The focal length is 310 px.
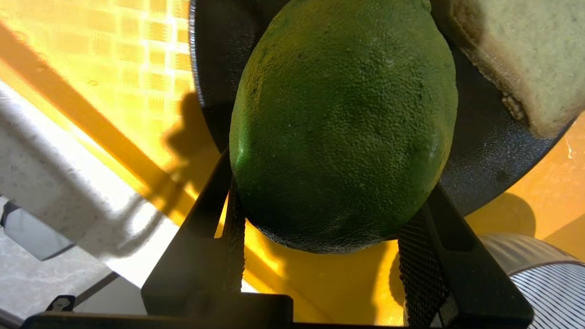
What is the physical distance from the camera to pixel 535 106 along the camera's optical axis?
0.133 m

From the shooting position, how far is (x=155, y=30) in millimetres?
113

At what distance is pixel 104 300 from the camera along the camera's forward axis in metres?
1.072

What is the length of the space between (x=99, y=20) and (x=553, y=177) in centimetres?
25.0

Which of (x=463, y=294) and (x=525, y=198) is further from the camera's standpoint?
(x=525, y=198)

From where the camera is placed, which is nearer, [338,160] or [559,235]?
[338,160]

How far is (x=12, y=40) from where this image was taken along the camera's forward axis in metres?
0.104

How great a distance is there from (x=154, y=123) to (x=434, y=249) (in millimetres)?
117

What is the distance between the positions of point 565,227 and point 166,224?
0.265m

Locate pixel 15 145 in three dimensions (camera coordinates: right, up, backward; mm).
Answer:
(-120, 8, -130)

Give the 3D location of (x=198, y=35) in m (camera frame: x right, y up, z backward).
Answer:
(-0.032, 0.044, -0.104)

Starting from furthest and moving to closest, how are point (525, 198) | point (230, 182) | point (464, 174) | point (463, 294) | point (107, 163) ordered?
point (525, 198) > point (464, 174) > point (107, 163) > point (230, 182) > point (463, 294)

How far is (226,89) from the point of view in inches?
4.49

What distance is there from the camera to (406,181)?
0.074m

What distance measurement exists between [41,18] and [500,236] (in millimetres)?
233

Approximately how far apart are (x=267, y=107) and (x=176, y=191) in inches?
3.65

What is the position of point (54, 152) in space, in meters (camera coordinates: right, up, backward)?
(-0.106, 0.005, -0.134)

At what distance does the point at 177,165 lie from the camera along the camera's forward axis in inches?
5.68

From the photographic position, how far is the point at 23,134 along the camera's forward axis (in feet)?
0.423

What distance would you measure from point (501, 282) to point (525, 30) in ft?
0.305

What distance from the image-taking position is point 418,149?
0.072 meters

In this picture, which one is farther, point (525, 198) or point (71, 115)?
point (525, 198)

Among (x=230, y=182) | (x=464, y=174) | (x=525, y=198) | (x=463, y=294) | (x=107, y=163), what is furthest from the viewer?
(x=525, y=198)
